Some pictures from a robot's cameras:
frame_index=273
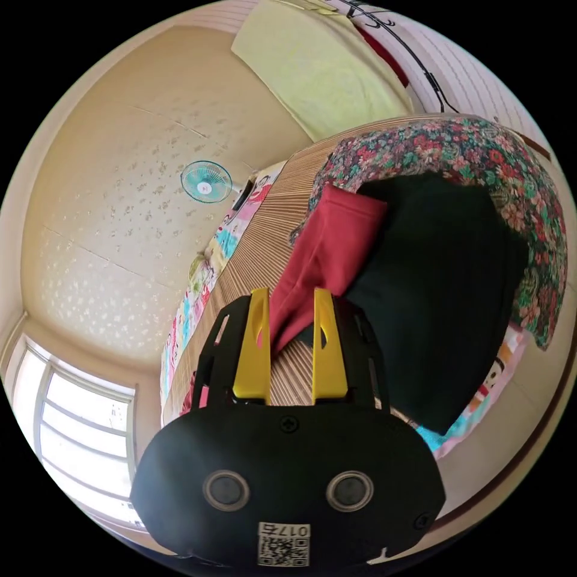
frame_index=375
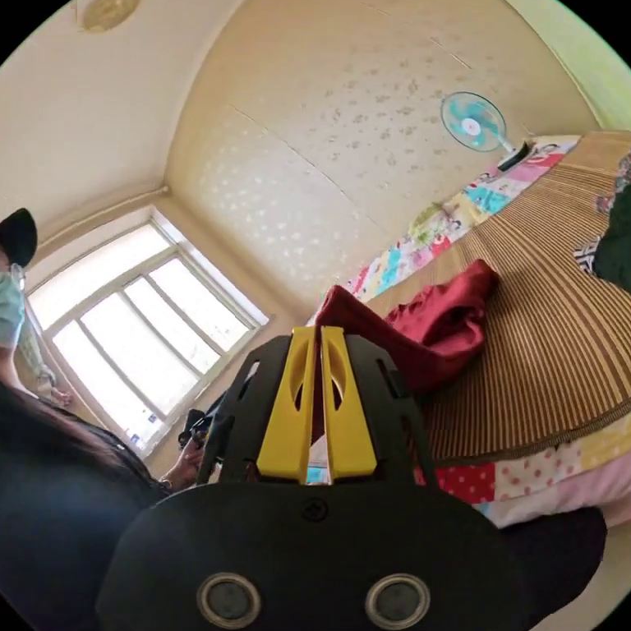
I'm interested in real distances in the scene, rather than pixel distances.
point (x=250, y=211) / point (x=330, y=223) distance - 874 millimetres
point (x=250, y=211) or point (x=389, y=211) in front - point (x=389, y=211)
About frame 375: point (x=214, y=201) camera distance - 2315 millimetres
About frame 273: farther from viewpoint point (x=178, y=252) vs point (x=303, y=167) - point (x=178, y=252)
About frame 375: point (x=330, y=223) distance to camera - 2022 millimetres
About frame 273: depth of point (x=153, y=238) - 1278 millimetres
